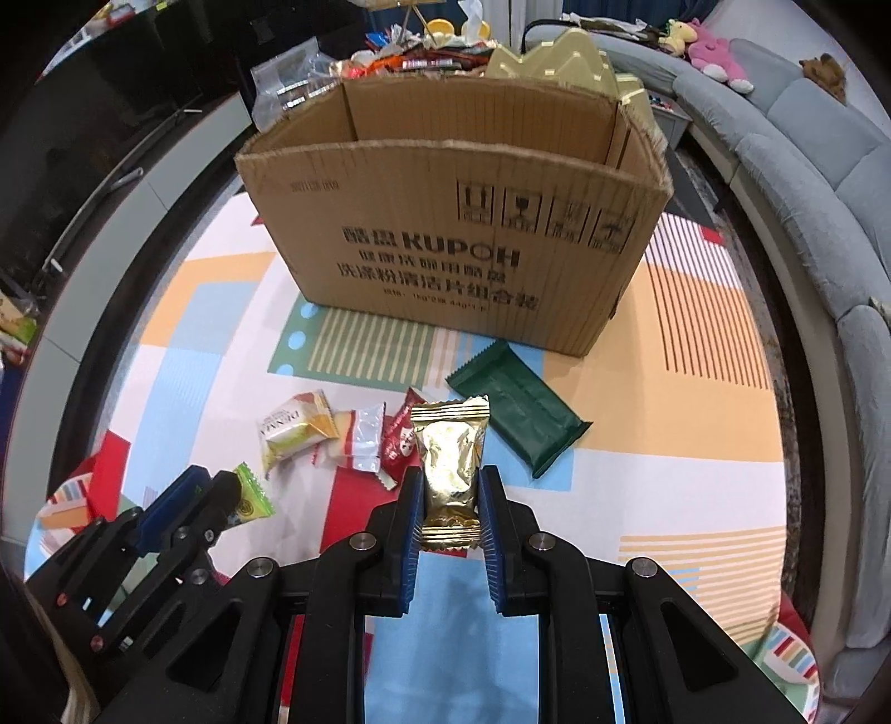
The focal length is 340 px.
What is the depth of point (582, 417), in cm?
22.8
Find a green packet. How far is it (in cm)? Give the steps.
Location: (533, 421)
Edge pixels: (470, 359), (562, 451)
Size in the image = sqrt((562 - 470)^2 + (451 - 359)^2) = 130 px
Real size: about 8.9 cm
Distance from the camera = focal length * real size / size in the image = 340 * 8.9 / 130 = 23.3 cm
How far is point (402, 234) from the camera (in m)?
0.175
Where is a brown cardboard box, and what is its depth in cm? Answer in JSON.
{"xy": [490, 207], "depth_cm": 14.3}
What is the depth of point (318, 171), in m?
0.142
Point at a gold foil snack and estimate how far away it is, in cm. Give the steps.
Location: (450, 431)
Edge pixels: (448, 401), (461, 548)
Size in the image = sqrt((461 - 448)^2 + (548 - 401)^2) = 148 px
Real size: about 5.3 cm
Distance from the camera = focal length * real size / size in the image = 340 * 5.3 / 148 = 12.2 cm
